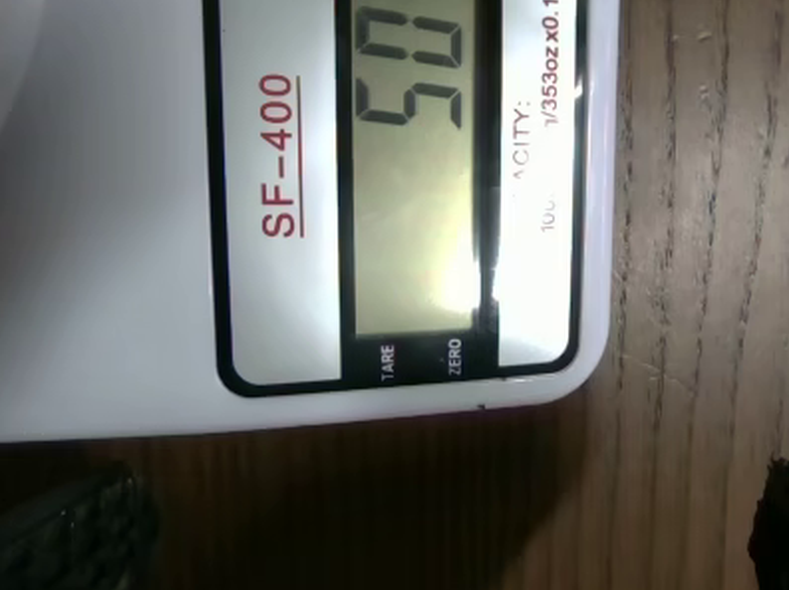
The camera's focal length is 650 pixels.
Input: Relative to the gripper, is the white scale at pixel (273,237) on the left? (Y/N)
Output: Y
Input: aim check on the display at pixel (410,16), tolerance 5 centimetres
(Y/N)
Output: N
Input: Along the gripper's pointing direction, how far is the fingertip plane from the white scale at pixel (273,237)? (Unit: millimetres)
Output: 14
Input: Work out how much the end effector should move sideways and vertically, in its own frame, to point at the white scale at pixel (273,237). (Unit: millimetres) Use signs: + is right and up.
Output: -26, 37
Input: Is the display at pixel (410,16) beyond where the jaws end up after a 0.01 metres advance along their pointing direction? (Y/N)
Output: Y
